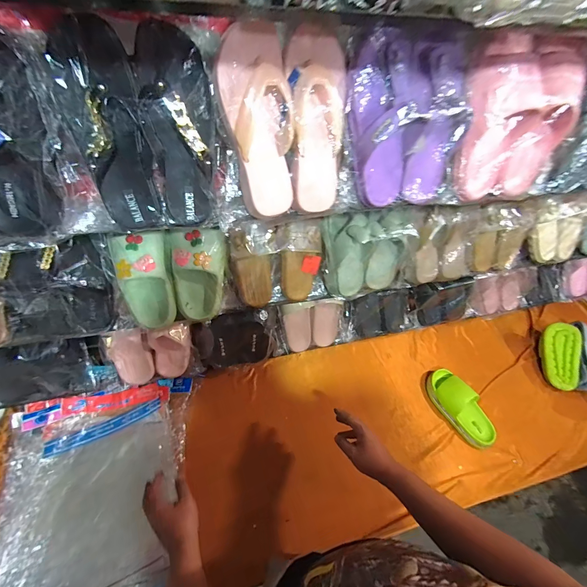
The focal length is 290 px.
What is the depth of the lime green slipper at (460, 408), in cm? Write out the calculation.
Edge pixels: (428, 372), (494, 443)
Physical span across the line of sight ≈ 29.3 cm
Span in the image = √((494 - 428)² + (443 - 372)²) = 97 px
Distance = focal length × physical span / span in the image = 290 × 29.3 / 97 = 87.6 cm
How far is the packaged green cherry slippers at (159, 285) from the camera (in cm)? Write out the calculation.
Edge pixels: (110, 259), (227, 259)
Physical span across the line of sight ≈ 22.7 cm
Span in the image = 227 - 110 = 117 px
Distance = focal length × physical span / span in the image = 290 × 22.7 / 117 = 56.3 cm
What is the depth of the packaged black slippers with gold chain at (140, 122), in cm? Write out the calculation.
Edge pixels: (143, 19), (143, 229)
Physical span across the line of sight ≈ 28.9 cm
Span in the image = 229 - 19 = 210 px
Distance = focal length × physical span / span in the image = 290 × 28.9 / 210 = 39.9 cm
